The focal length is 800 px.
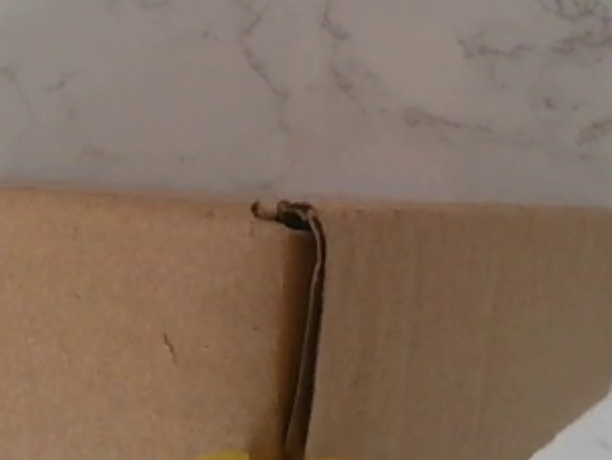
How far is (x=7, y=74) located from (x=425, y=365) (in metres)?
0.33

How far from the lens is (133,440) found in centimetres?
10.3

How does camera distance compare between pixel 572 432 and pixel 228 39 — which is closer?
pixel 572 432

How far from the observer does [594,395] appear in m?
0.22

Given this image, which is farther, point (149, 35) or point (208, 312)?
point (149, 35)

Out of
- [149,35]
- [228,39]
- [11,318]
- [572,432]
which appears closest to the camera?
[11,318]

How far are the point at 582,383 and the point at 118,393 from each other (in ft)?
0.45

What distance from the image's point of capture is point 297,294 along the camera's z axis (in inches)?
3.56

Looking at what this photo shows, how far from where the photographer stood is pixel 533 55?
0.25m

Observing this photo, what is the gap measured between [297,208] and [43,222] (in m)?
0.04

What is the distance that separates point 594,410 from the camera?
22.6 centimetres

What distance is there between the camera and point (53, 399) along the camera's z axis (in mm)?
111

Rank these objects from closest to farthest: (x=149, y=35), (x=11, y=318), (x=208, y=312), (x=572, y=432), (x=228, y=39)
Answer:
(x=208, y=312), (x=11, y=318), (x=572, y=432), (x=228, y=39), (x=149, y=35)

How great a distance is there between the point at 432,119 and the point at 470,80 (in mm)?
17

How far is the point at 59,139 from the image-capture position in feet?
1.17

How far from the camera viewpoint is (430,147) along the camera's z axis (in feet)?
0.86

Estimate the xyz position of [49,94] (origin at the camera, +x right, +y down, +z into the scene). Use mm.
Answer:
(-119, -63, 365)

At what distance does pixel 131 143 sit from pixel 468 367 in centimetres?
23.0

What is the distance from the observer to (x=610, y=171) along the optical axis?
0.23 meters

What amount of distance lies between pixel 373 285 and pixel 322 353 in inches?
0.51

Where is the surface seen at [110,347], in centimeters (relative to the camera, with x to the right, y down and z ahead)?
(-2.5, 1.5, 10.4)

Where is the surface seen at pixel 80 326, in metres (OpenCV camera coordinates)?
(-0.030, 0.013, 0.107)

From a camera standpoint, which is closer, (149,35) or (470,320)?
(470,320)
